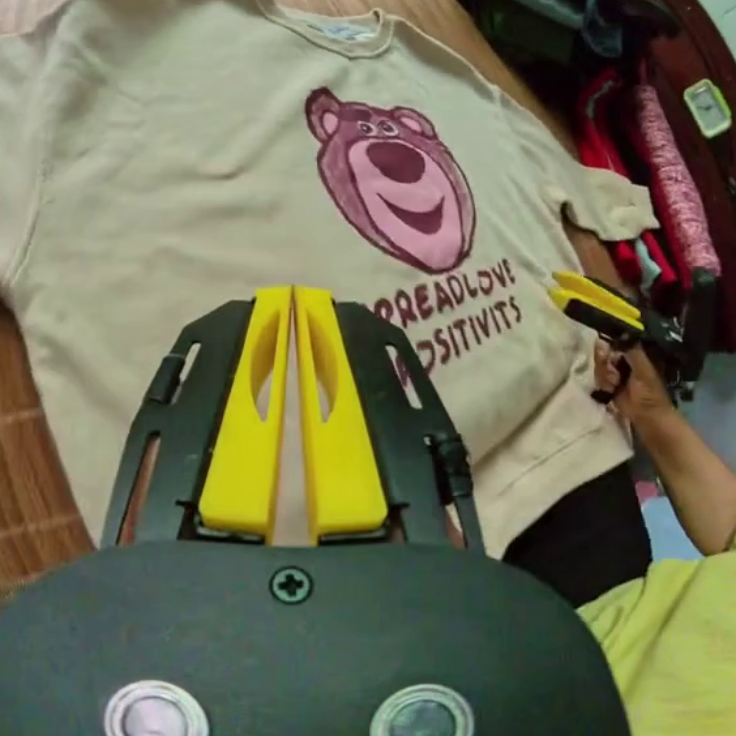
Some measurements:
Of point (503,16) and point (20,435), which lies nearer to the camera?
Point (20,435).
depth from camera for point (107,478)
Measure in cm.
18.0 cm.
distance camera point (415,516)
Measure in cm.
7.1 cm.
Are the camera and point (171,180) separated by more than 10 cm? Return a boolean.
True
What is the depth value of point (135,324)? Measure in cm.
19.5 cm.
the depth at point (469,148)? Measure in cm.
43.4 cm.
